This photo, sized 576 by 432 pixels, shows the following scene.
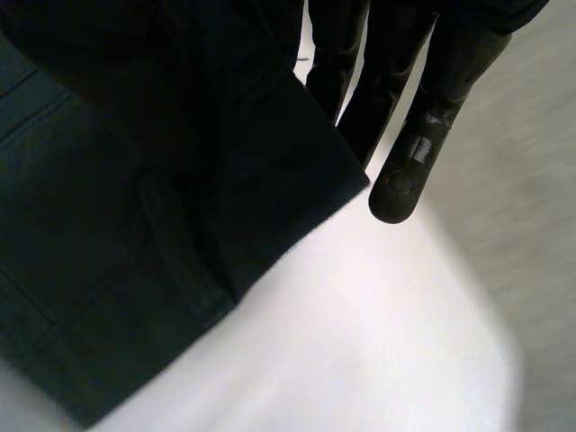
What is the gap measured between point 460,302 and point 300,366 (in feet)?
1.275

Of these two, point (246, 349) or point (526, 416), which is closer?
point (246, 349)

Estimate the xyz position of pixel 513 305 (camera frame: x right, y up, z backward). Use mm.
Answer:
(387, -157, -595)

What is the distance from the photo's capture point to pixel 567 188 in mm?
512

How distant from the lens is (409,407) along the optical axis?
0.367 m

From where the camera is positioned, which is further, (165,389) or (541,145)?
(541,145)

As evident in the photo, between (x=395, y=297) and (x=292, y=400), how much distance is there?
8.63 inches

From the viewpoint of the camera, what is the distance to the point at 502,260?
1.924ft

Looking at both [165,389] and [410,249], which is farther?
[410,249]

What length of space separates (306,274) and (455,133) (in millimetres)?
390

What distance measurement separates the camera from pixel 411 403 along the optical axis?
0.372m

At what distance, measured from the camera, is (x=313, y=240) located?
39.0 cm

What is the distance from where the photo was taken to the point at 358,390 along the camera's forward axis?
330 mm

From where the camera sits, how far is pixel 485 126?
0.552 m

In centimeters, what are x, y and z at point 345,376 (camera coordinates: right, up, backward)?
(5.6, -15.1, -32.7)

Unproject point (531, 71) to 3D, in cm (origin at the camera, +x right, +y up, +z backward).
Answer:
(35.2, 20.2, -50.1)

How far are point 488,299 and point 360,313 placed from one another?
0.361 meters

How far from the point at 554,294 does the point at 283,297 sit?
489 millimetres

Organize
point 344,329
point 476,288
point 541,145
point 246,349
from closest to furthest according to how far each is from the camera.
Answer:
point 246,349, point 344,329, point 541,145, point 476,288

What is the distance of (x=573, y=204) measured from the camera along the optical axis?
512 millimetres

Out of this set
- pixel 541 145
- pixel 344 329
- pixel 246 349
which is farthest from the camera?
pixel 541 145

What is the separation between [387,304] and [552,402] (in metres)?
0.430

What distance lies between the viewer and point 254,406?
0.255m
